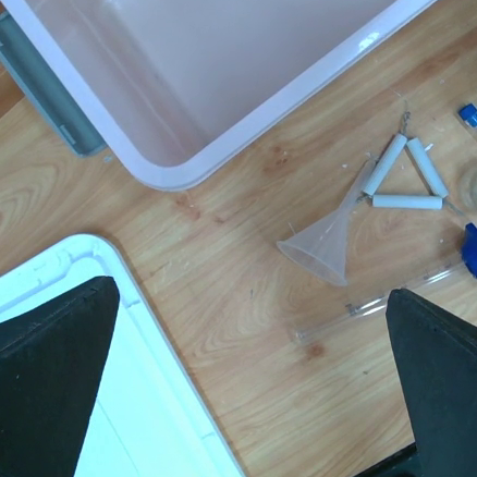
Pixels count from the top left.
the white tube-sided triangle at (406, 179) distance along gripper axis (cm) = 20.7
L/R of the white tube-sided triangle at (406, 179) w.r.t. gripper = right
